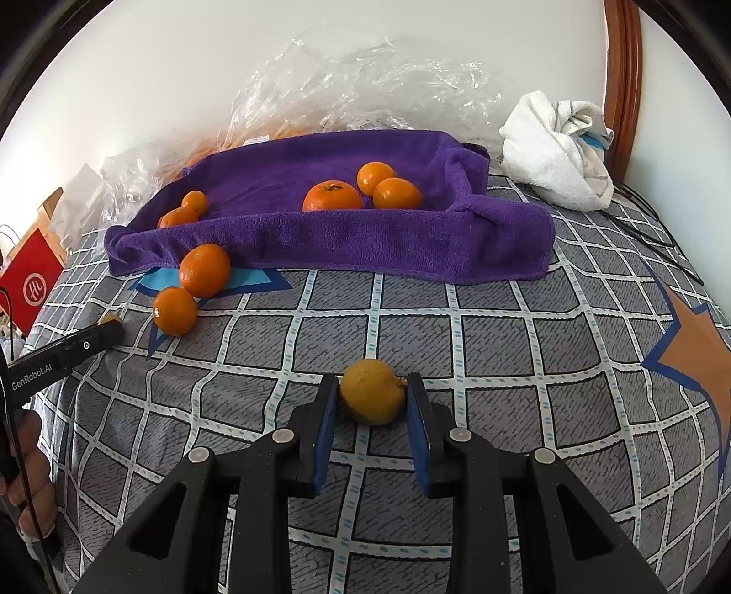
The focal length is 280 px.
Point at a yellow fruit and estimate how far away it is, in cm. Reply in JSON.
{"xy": [371, 402], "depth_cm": 10.3}
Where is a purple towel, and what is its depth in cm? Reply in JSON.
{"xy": [365, 246], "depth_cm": 16.4}
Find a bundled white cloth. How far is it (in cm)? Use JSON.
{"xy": [557, 151], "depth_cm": 18.6}
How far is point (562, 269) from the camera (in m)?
0.152
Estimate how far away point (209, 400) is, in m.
0.119
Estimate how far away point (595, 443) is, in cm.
8.8
